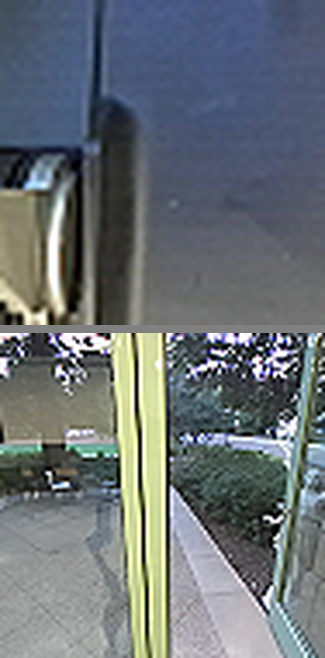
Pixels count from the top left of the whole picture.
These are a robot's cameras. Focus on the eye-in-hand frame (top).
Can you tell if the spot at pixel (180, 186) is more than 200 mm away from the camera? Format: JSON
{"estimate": true}
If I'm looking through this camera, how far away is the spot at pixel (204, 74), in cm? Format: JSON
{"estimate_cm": 40.4}
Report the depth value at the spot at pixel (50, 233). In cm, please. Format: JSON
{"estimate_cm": 31.3}
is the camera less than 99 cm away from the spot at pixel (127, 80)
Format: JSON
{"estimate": true}
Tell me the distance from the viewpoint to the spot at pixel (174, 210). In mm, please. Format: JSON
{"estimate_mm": 385}
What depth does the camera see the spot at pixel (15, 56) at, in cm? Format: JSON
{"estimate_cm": 44.4}
